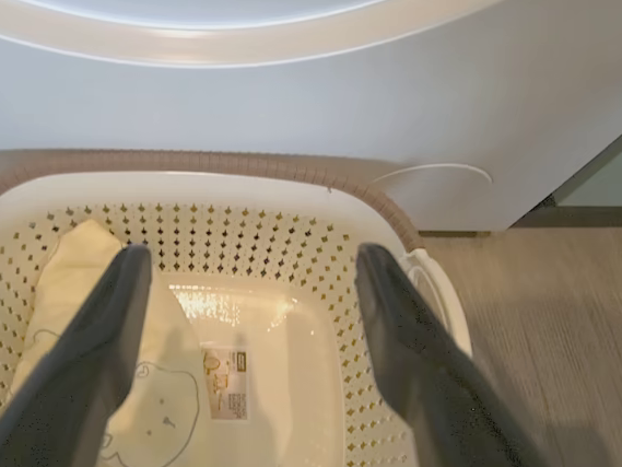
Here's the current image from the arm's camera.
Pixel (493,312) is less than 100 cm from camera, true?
Yes
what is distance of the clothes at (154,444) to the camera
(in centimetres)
33.9 cm.
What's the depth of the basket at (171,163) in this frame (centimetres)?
34.9 cm from the camera.
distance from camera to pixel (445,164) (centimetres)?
The depth is 39.4 cm.
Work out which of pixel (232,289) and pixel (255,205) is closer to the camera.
Pixel (255,205) is nearer.
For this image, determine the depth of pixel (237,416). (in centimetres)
Approximately 42.3 cm.
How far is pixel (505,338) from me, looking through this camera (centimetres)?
The depth is 50.4 cm.
